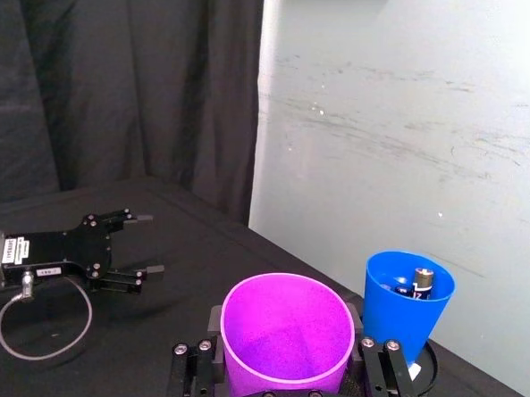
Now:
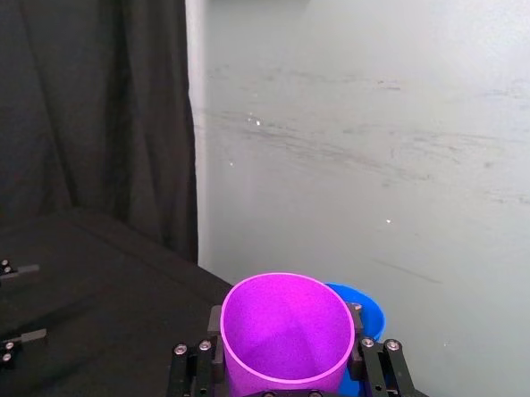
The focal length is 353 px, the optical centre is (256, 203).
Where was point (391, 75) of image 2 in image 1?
[460, 77]
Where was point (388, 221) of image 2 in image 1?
[439, 214]
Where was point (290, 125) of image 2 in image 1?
[354, 116]
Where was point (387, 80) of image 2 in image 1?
[456, 81]
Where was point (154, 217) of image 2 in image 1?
[213, 191]
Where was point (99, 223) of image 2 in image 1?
[171, 191]
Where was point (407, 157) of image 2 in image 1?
[466, 155]
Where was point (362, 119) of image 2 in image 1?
[426, 117]
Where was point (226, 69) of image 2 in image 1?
[296, 59]
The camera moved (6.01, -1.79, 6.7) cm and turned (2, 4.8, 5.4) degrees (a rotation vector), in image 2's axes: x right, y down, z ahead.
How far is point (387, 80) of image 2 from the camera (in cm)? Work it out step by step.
In image 1: (456, 81)
Lens distortion: small
Without the rotation = (456, 81) rotated by (-2, -4.8, -5.4) degrees = (406, 83)
Disparity in x = 406 - 387 = 19 px
Pixels from centre = 406 - 256 = 150 px
Depth = (focal length * move right - pixels from centre * move ahead) / disparity = (353 * 6.01 - 150 * 6.7) / 19 = (2121.53 - 1005) / 19 = 1116.53 / 19 = 58.8 cm
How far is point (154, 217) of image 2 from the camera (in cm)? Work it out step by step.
In image 1: (213, 191)
Lens distortion: small
Without the rotation = (213, 191) rotated by (-2, -4.8, -5.4) degrees = (182, 209)
Disparity in x = 182 - 154 = 28 px
Pixels from centre = 182 - 256 = -74 px
Depth = (focal length * move right - pixels from centre * move ahead) / disparity = (353 * 6.01 - (-74) * 6.7) / 28 = (2121.53 - (-495.8)) / 28 = 2617.33 / 28 = 93.5 cm
